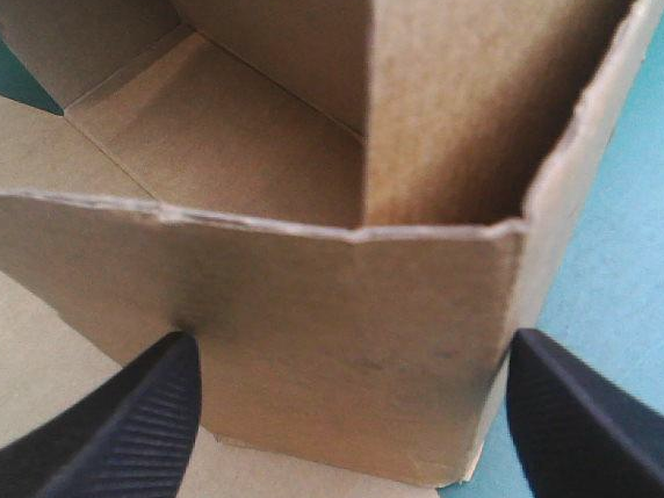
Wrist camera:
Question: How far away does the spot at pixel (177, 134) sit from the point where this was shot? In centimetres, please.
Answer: 32.5 centimetres

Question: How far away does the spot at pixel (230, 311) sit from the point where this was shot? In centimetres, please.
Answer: 11.4 centimetres

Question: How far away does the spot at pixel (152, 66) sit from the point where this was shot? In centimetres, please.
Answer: 34.9 centimetres

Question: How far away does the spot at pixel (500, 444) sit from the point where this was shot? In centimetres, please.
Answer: 22.7 centimetres

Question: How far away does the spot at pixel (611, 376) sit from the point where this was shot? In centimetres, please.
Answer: 23.4 centimetres

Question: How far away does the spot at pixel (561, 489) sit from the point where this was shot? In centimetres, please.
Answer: 9.5 centimetres

